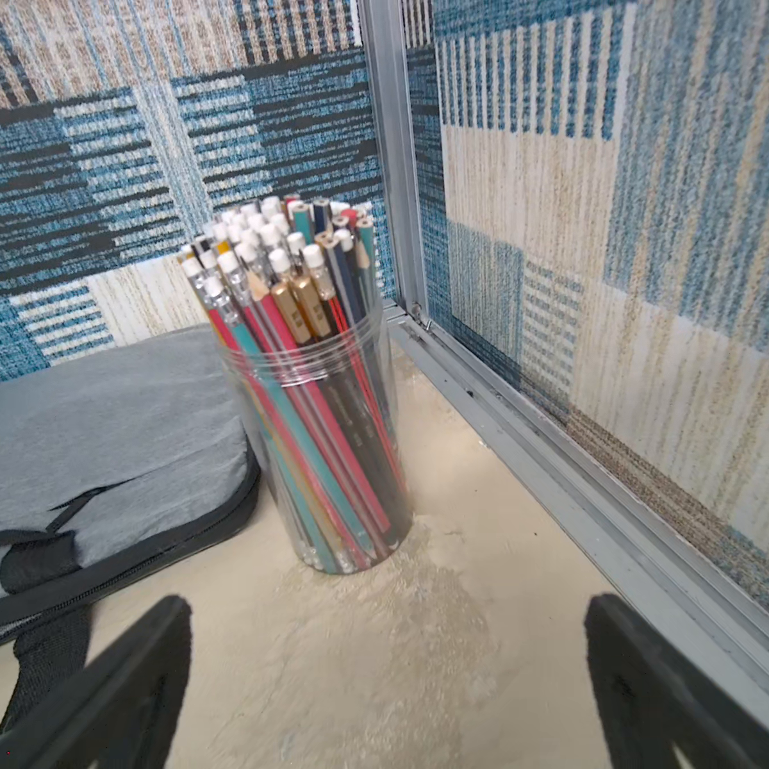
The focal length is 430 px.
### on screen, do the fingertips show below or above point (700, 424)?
Below.

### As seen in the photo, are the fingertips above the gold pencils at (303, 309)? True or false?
False.

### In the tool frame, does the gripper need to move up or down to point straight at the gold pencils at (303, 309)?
Up.

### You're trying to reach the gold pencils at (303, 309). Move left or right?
Left.

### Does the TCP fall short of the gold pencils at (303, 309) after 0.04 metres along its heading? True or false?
True.

